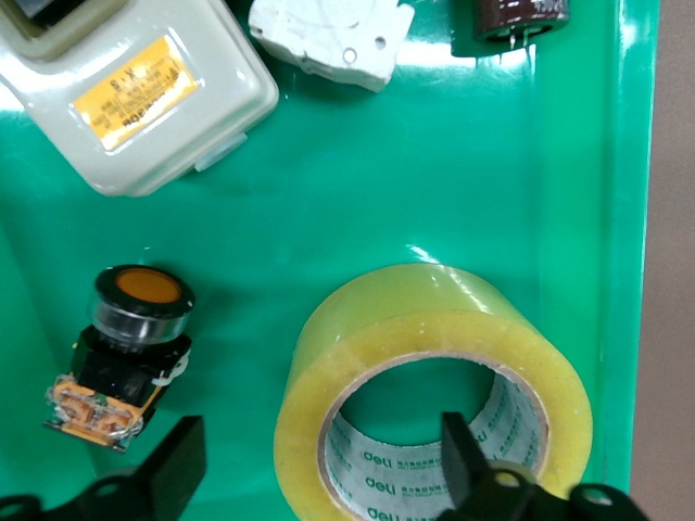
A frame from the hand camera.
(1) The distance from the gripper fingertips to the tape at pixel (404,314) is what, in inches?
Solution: The fingertips are 2.5 in from the tape at pixel (404,314).
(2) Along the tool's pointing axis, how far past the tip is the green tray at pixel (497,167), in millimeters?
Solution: About 6 mm, forward only.
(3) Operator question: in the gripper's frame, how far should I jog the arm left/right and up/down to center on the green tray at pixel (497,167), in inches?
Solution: The in-plane displacement from the gripper axis to the green tray at pixel (497,167) amounts to 2.6 in to the right and 3.9 in up.
